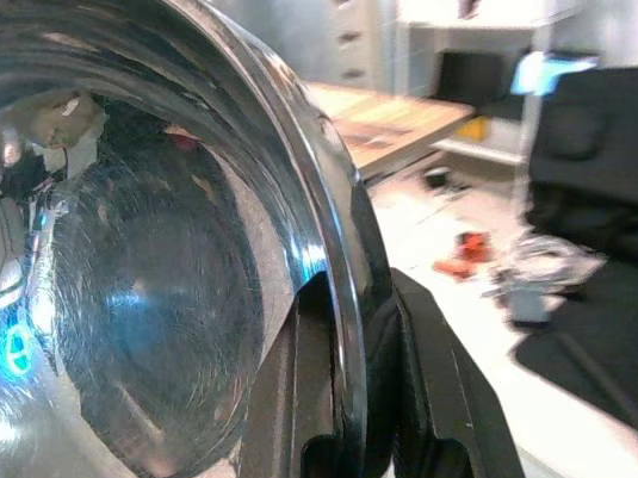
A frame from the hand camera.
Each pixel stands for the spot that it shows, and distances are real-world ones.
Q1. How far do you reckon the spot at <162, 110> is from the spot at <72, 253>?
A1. 6.2cm

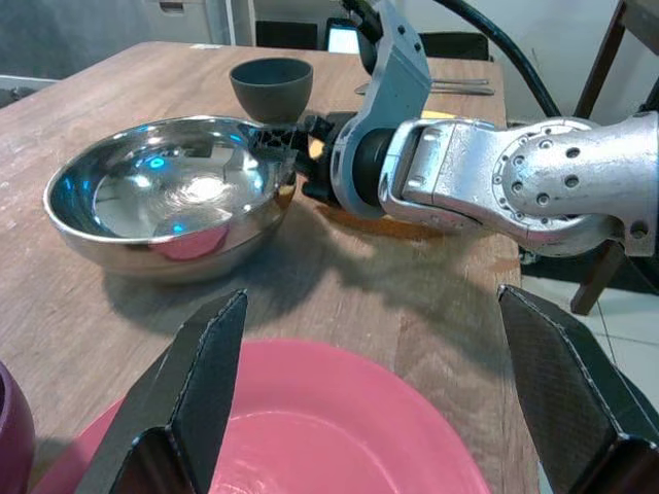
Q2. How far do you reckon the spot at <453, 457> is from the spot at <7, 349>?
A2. 27.8cm

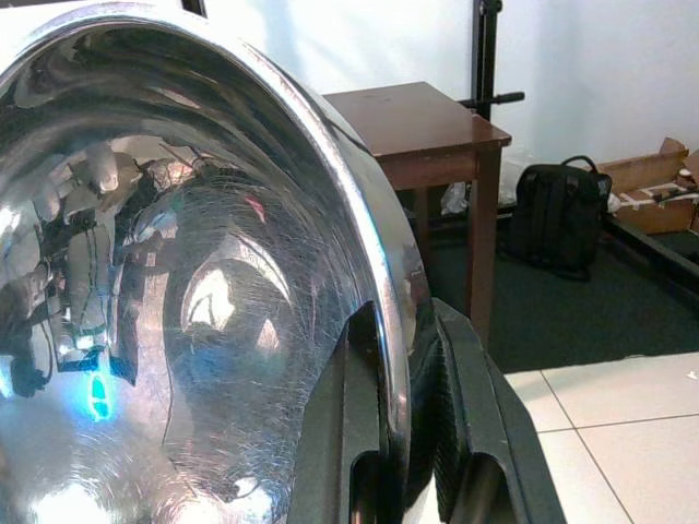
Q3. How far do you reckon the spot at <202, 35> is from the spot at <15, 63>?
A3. 6.3cm

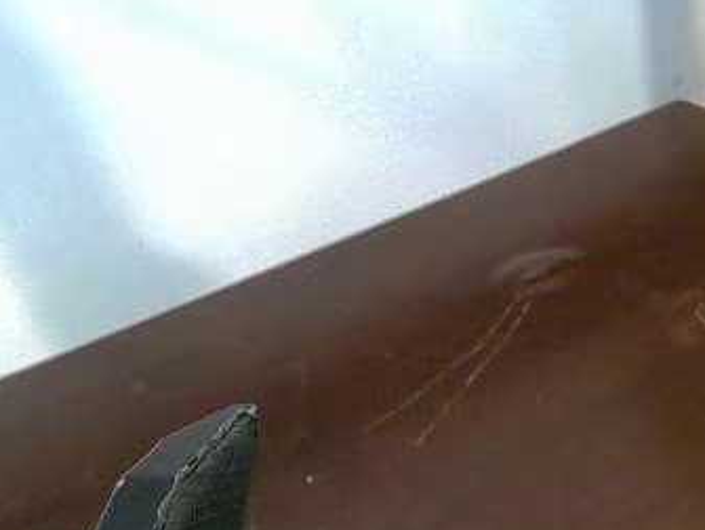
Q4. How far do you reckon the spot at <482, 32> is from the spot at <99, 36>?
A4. 33.2cm

